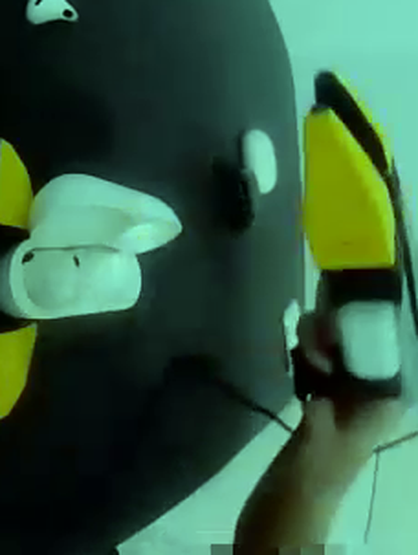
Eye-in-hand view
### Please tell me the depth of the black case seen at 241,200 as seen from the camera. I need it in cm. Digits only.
33.5

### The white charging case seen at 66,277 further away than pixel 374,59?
No

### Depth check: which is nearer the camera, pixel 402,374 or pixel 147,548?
pixel 402,374

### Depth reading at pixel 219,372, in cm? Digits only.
28.7

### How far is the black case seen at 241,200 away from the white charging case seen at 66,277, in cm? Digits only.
25.2

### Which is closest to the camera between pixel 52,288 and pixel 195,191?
pixel 52,288

